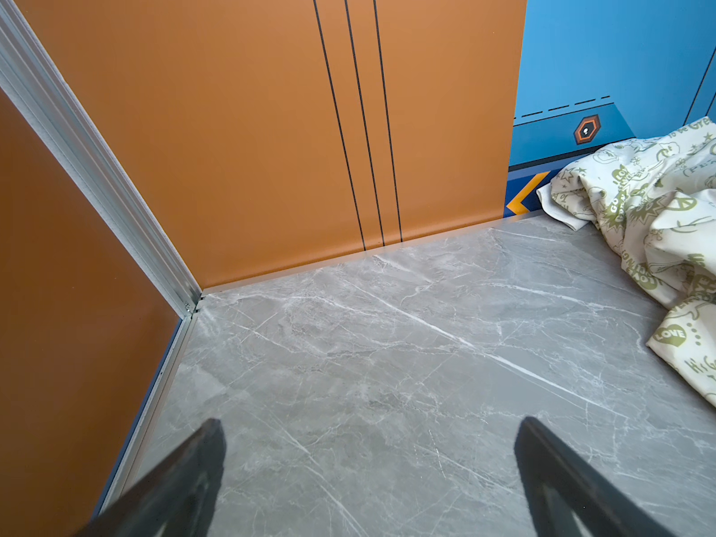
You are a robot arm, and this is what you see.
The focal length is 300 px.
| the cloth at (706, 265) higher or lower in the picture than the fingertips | higher |
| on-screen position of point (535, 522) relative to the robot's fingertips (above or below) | below |
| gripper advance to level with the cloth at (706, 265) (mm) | 185 |
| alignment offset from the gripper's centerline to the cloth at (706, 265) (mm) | 314 to the right, then 40 down |
